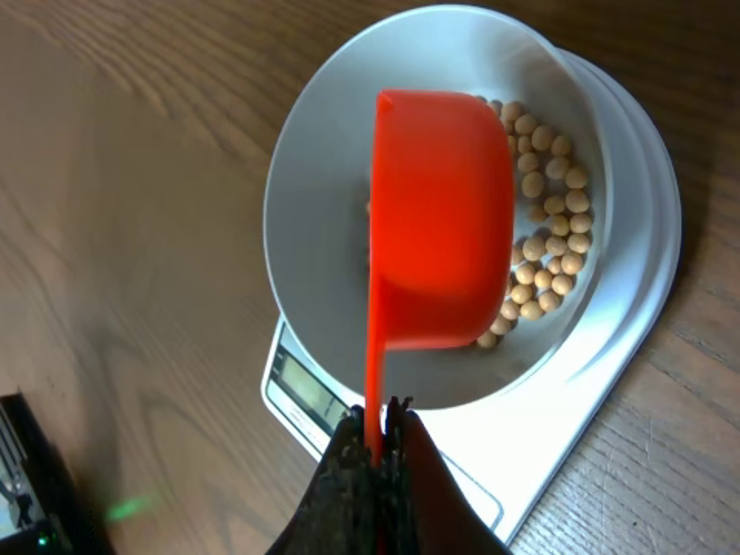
What distance separates pixel 662,417 from the camera?
18.1 cm.
Give me the depth of the red scoop at 440,215.
9.3 cm.
What's nearer the camera in this picture, the white bowl at 324,201 or pixel 652,318?
Pixel 652,318.
Q: distance between pixel 652,318 and the white bowl at 324,201?
12.4 cm.
